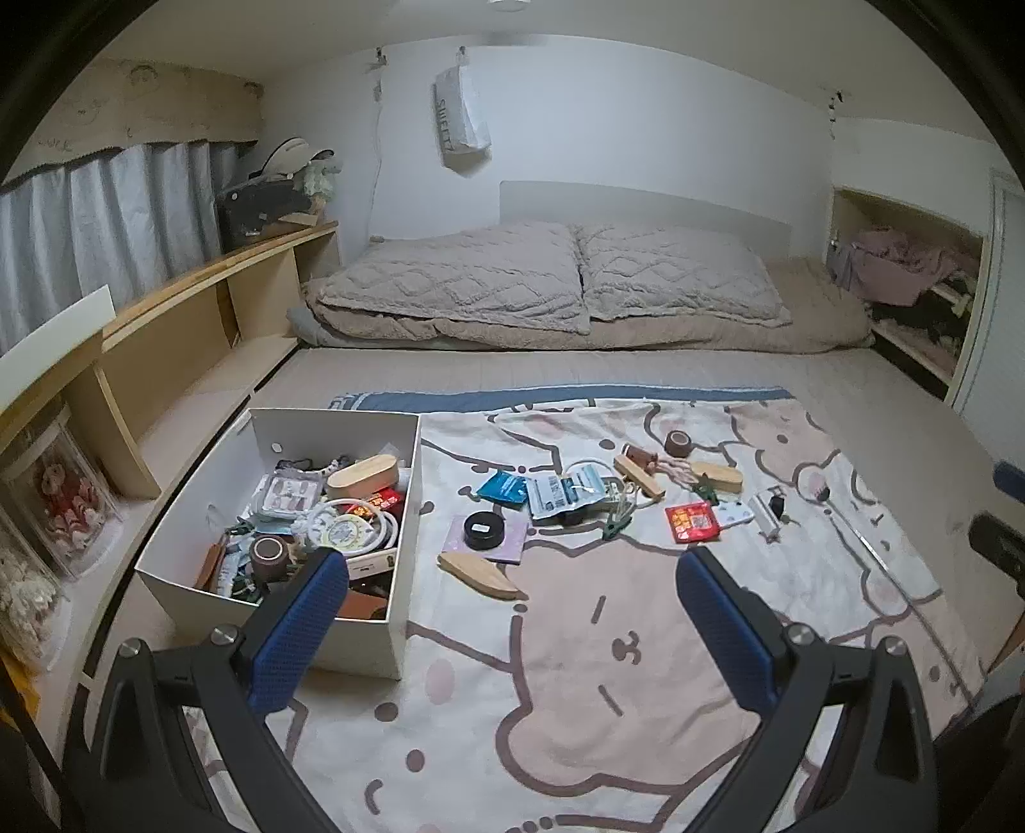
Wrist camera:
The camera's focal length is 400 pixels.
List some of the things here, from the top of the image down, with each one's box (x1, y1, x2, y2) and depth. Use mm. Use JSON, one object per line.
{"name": "gray quilted pillow", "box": [316, 222, 590, 334], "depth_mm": 954}
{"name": "gray quilted pillow", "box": [575, 224, 791, 327], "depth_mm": 953}
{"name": "white storage box", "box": [136, 408, 422, 679], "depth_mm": 234}
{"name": "black round tape roll", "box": [664, 430, 693, 458], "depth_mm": 575}
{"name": "blue packet", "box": [477, 471, 528, 506], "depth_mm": 523}
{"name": "red packet", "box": [343, 488, 404, 520], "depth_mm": 430}
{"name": "coiled white cable", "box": [306, 498, 398, 559], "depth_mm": 376}
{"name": "red packet", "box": [665, 502, 720, 544], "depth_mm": 466}
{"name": "black round tape roll", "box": [464, 511, 505, 550], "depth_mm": 454}
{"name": "purple square card", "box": [442, 511, 530, 565], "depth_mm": 484}
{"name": "wooden comb", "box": [438, 552, 520, 600], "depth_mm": 406}

